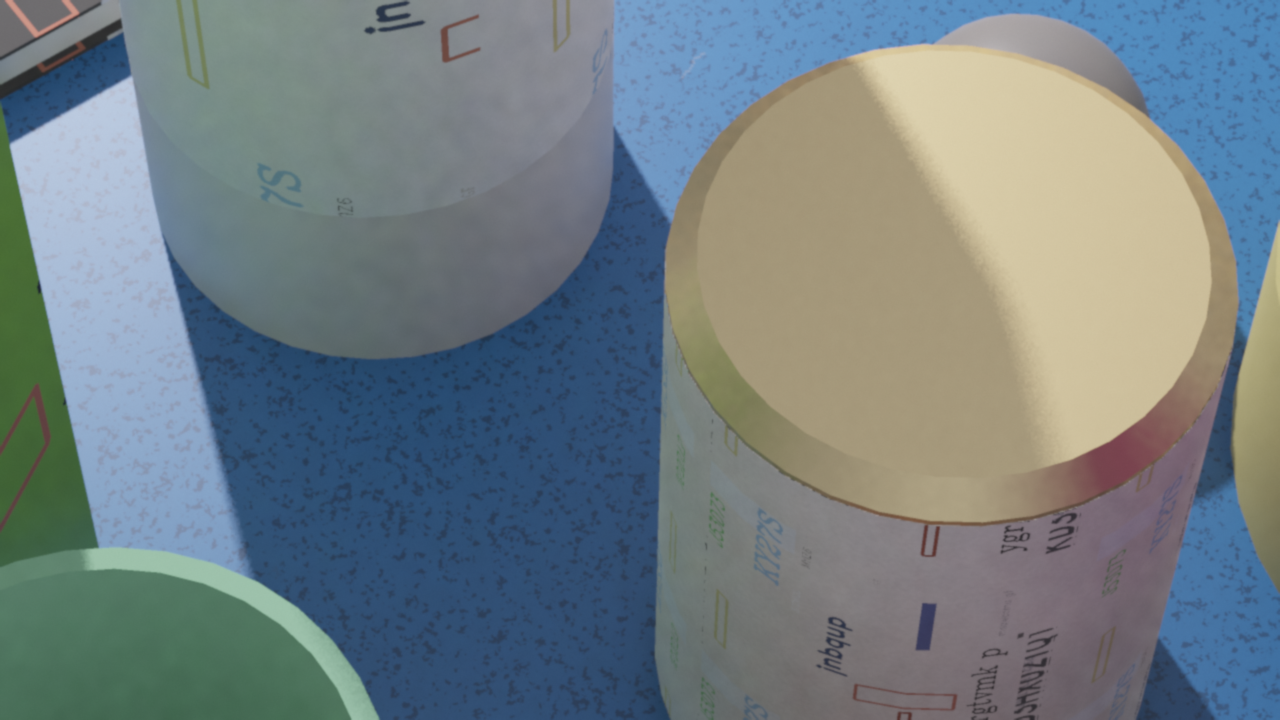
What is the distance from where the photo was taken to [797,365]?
48.6 centimetres

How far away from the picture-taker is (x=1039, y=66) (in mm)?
512

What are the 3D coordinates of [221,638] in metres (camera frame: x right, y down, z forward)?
(-0.052, 0.035, 0.480)

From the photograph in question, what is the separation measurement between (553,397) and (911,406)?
13.8cm

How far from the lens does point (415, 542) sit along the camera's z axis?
1.964 feet

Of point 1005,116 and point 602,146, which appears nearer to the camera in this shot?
point 1005,116

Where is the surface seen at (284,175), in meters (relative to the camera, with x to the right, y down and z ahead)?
(-0.053, -0.028, 0.576)

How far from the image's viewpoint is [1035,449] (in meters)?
0.480

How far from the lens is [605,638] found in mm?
590

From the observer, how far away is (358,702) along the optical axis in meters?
0.464

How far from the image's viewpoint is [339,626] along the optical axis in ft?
1.938

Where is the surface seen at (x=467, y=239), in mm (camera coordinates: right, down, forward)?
(-27, -19, 594)

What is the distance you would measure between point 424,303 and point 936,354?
13.7 cm

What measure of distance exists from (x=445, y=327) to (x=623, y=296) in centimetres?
3.1

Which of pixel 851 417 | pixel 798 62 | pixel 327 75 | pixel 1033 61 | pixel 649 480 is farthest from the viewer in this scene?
pixel 798 62

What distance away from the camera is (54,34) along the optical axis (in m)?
0.643

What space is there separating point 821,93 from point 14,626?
0.126 m

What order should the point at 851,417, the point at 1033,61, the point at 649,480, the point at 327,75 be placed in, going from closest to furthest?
the point at 851,417
the point at 1033,61
the point at 327,75
the point at 649,480

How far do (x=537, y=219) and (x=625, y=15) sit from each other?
2.54 inches

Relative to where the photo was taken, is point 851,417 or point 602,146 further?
point 602,146

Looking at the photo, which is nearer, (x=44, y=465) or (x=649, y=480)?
(x=44, y=465)

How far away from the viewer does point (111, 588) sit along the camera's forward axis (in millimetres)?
476

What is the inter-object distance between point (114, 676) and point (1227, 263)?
0.152 m
